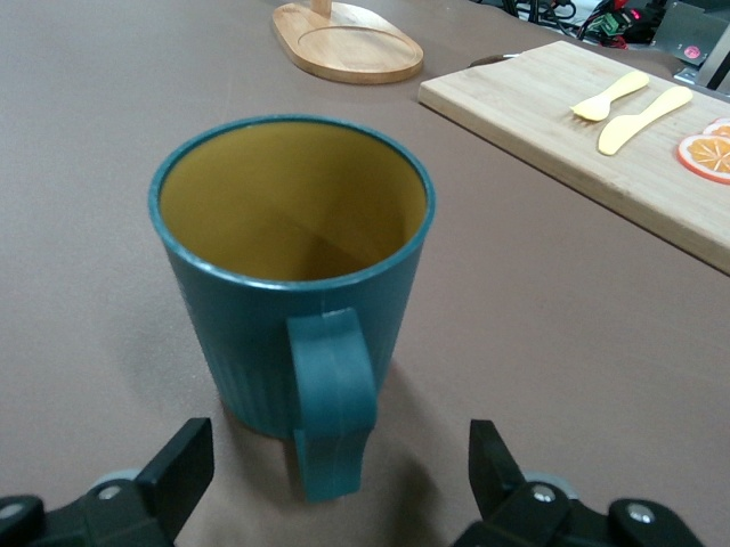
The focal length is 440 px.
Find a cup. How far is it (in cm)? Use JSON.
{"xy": [292, 219], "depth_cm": 18.0}
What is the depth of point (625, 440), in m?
0.187
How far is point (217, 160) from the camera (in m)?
0.147
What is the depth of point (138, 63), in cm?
39.7
